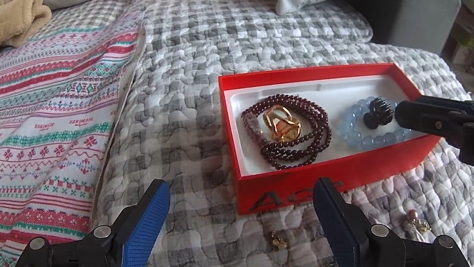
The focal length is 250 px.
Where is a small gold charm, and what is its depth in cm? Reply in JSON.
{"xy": [286, 127], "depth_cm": 17.6}
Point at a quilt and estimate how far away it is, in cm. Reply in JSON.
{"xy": [216, 265], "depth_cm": 14.4}
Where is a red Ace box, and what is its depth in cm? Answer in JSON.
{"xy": [334, 87], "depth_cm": 21.3}
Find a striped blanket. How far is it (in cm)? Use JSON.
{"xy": [49, 96], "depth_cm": 31.7}
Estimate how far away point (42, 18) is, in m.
0.505
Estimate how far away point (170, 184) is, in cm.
18.9
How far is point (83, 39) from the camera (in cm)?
43.6
